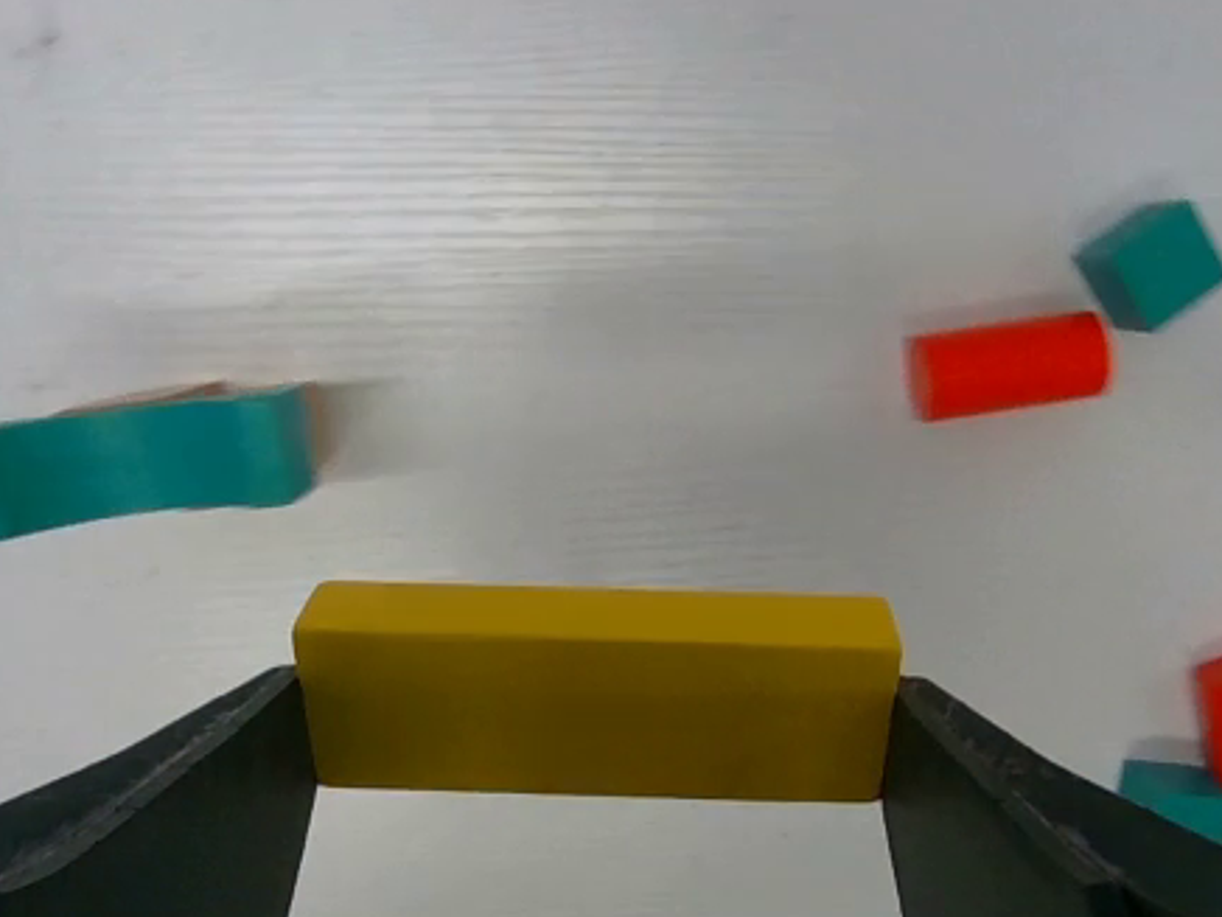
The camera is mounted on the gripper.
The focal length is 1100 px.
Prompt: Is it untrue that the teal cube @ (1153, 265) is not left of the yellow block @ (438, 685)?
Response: no

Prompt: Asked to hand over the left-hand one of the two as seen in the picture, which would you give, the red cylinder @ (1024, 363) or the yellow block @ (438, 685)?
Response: the yellow block

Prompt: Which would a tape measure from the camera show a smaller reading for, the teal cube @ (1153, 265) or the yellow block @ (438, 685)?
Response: the yellow block

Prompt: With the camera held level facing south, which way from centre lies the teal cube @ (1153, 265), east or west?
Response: west

